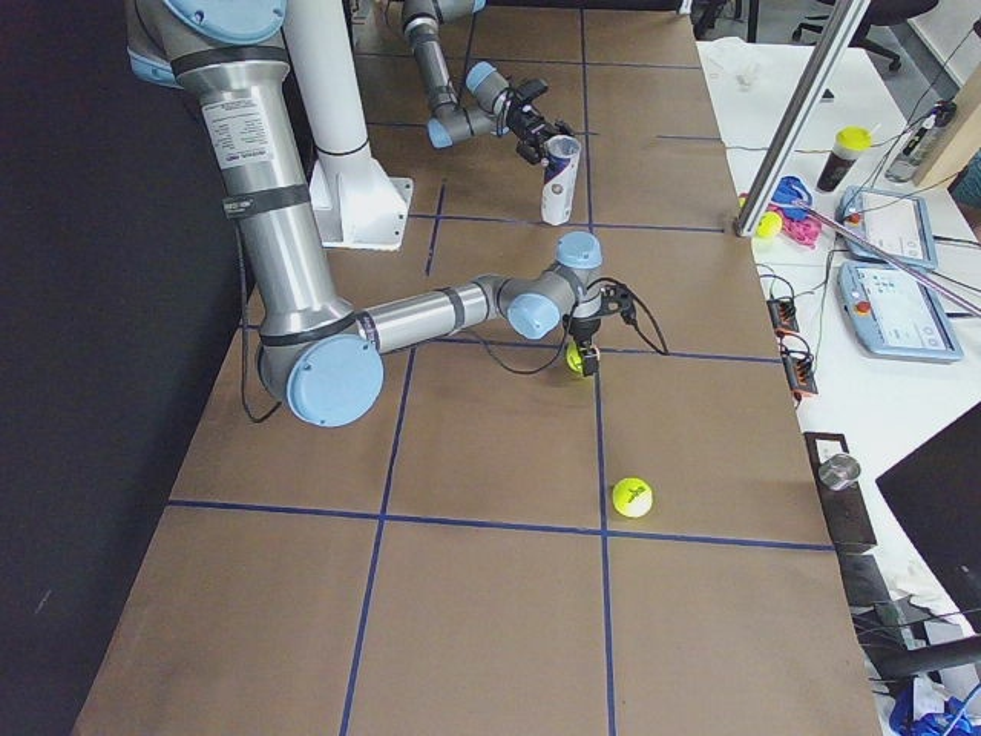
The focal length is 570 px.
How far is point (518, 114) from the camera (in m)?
1.309
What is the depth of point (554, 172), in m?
1.317
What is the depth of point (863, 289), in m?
1.443
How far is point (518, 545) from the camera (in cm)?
99.4
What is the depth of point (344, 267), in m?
1.375
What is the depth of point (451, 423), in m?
1.131
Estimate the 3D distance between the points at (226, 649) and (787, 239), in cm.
162.8
